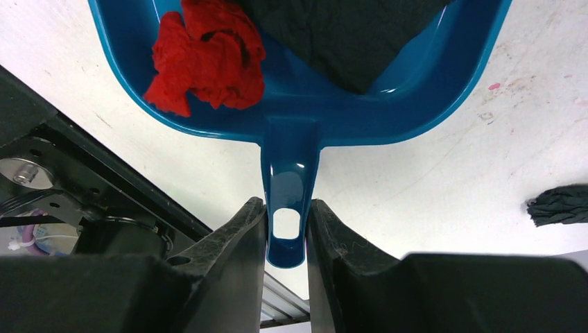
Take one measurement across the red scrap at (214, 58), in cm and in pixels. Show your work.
Actual size: about 3.2 cm
Edges: (153, 58), (263, 58)
Size in the image = 263 - 153 = 110 px
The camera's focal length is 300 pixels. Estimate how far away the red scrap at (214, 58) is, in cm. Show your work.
Distance from the camera = focal length * actual size / size in the image = 300 * 3.2 / 110 = 8.7 cm
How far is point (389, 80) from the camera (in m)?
0.115
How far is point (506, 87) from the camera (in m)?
0.156
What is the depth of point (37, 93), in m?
0.154
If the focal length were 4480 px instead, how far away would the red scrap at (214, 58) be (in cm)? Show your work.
Distance from the camera = focal length * actual size / size in the image = 4480 * 3.2 / 110 = 130.3 cm
